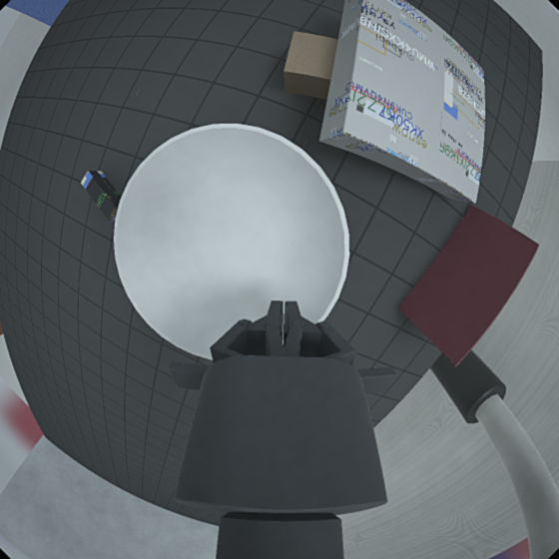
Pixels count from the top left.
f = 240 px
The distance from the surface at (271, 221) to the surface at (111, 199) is 15.0 cm.
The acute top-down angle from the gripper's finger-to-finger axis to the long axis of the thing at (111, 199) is 46 deg.
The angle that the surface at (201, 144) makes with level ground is 57 deg.
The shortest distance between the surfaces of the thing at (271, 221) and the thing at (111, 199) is 2.0 cm.
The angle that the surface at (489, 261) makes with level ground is 61 deg.
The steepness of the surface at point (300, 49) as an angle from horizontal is 0 deg.
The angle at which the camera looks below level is 71 deg.
